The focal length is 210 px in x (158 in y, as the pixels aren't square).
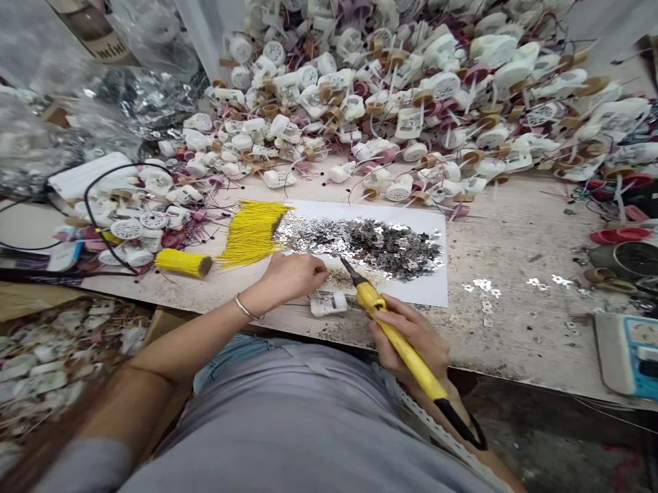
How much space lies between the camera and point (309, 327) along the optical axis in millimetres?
323

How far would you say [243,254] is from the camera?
355 mm

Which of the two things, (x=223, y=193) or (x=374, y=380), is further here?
(x=223, y=193)

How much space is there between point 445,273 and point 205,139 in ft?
1.786

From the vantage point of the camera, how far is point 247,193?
402 mm

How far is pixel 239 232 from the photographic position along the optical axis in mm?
357

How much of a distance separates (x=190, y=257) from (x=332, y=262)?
0.229m

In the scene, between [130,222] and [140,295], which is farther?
[140,295]

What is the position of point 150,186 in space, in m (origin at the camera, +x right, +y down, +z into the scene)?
(-0.301, -0.135, 0.316)

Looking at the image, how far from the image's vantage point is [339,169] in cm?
38.9

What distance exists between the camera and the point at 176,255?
12.13 inches

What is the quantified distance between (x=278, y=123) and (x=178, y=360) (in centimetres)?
46.0

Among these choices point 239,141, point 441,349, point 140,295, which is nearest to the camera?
point 441,349

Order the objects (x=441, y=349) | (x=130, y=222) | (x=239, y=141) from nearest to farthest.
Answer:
(x=441, y=349) → (x=130, y=222) → (x=239, y=141)

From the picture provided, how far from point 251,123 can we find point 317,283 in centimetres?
38.8

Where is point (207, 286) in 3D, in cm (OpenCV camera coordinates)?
(-20.7, 9.2, 33.6)

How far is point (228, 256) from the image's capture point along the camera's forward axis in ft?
1.159

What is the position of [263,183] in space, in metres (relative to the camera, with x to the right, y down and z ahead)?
(-0.132, -0.168, 0.411)

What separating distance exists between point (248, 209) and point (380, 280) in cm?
28.3

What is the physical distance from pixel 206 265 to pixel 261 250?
0.098 metres

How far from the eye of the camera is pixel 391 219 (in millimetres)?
395

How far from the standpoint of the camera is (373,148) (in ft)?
1.288

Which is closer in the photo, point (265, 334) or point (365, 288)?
point (365, 288)
